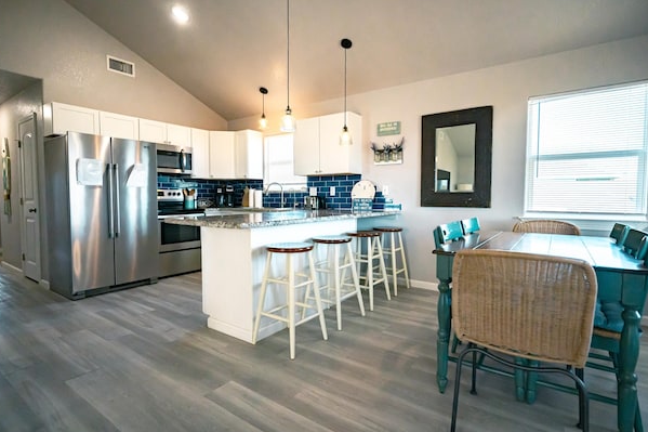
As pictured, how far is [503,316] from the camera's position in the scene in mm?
1418

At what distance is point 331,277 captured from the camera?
3.44 m

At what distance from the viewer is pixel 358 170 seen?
176 inches

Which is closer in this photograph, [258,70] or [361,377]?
[361,377]

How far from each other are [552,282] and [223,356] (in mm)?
2103

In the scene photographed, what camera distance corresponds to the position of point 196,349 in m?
2.55

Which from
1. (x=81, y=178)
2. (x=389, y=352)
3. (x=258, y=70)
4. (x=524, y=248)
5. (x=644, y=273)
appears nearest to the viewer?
(x=644, y=273)

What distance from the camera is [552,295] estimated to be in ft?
4.26

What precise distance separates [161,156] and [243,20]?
217 centimetres

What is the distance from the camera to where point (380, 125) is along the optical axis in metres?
4.38

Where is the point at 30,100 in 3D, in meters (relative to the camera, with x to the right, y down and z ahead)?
(-3.74, -1.48, 4.34)

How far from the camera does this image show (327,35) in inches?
145

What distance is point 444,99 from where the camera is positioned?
12.7 ft

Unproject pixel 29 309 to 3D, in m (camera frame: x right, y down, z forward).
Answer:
(-2.97, 0.94, 3.46)

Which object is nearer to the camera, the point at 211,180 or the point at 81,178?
the point at 81,178

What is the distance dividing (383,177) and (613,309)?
9.49 ft

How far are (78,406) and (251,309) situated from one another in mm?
1139

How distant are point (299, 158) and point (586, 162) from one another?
3.30m

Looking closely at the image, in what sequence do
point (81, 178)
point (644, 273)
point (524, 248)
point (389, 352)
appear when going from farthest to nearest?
point (81, 178) > point (389, 352) > point (524, 248) > point (644, 273)

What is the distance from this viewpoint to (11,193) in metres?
5.18

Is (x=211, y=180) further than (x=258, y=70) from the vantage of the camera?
Yes

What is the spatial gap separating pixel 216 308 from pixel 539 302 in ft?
7.89

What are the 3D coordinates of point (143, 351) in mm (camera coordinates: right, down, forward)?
(-1329, 996, 2514)
